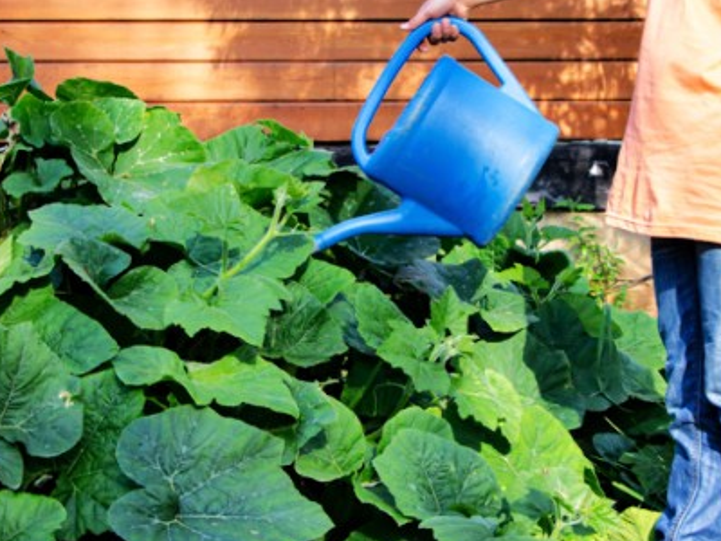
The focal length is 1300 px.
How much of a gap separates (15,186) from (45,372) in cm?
55

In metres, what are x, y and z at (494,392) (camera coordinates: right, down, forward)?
(0.23, 0.21, 2.22)

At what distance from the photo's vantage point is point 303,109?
15.8 feet

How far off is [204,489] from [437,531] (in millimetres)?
319

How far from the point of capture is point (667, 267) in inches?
79.6

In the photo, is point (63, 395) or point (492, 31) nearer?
point (63, 395)

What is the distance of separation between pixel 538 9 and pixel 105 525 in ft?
11.5

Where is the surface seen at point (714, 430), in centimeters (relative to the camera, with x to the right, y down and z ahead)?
(55, 25, 204)

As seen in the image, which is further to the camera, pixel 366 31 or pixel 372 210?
pixel 366 31

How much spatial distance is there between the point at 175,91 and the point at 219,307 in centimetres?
297

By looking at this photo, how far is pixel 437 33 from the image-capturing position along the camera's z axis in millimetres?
2149

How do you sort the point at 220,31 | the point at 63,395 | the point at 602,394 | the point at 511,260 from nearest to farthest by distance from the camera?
the point at 63,395 < the point at 602,394 < the point at 511,260 < the point at 220,31

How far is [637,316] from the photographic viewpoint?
2.77m

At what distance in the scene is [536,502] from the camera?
2.02 m

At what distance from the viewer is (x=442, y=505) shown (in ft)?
6.22

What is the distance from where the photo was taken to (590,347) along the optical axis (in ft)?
8.31

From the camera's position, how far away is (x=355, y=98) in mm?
4814

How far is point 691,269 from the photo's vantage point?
79.2 inches

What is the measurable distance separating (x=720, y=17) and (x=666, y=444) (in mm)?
966

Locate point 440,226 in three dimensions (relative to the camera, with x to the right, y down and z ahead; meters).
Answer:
(0.13, -0.07, 2.13)

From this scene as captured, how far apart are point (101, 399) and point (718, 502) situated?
3.14 ft

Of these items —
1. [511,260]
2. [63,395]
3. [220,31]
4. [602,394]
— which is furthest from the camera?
[220,31]

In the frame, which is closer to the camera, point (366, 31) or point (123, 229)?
point (123, 229)
